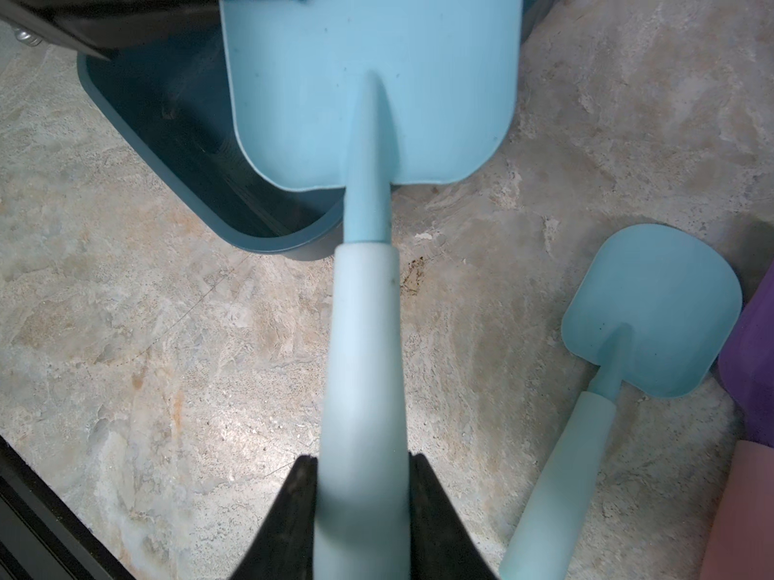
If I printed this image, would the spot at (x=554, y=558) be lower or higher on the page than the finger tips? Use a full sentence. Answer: In the image, the spot at (x=554, y=558) appears lower than the finger tips.
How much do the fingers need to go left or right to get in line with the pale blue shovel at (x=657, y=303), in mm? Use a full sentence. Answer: To be in line with the pale blue shovel at (x=657, y=303), the fingertips should slide 172 mm to the right.
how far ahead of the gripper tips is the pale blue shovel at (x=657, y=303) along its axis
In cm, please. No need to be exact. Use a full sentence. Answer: Along the gripper's pointing direction, the pale blue shovel at (x=657, y=303) lies ahead of the fingertips by 10 cm.
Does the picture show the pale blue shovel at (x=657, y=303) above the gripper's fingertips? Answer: Yes.
